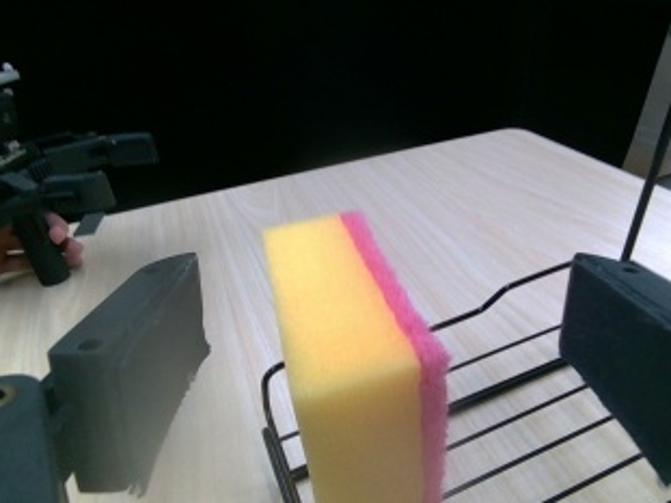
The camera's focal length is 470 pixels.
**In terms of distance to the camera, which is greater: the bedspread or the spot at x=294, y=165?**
I don't see the bedspread anywhere in the frame.

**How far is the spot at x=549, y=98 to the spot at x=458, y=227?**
I'd say 29.7 in.

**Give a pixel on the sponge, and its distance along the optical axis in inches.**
x=359, y=365, 3.5 in

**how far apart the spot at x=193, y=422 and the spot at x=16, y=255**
Roughly 10.1 in.

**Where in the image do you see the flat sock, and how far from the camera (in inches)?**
I can't spot any flat sock.

